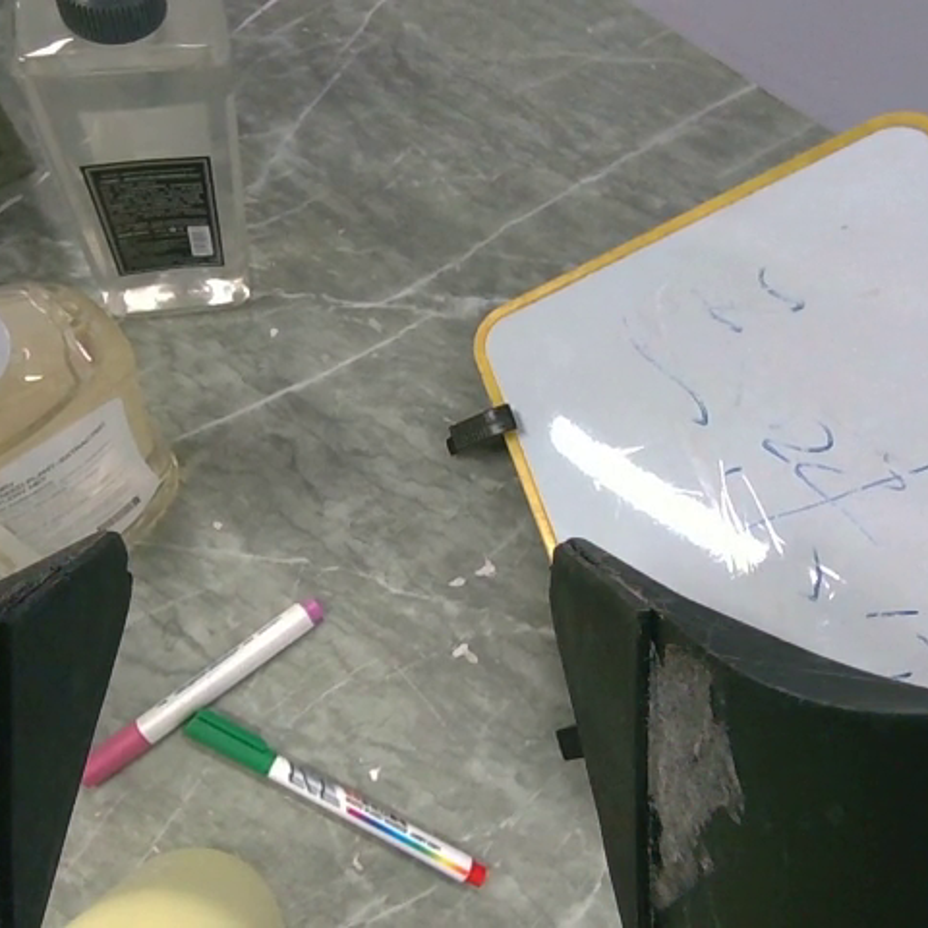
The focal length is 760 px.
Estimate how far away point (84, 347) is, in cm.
23.5
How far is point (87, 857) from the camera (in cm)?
31.1
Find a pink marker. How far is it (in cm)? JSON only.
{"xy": [132, 743], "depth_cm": 31.9}
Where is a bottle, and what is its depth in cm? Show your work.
Position in the image: (128, 78)
Opposite edges: (46, 160), (237, 142)
Size in the image = √((237 - 46)² + (160 - 142)²) = 192 px
Physical size ≈ 7.2 cm
Depth = focal length × physical size / size in the image = 760 × 7.2 / 192 = 28.5 cm
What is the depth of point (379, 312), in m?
0.414
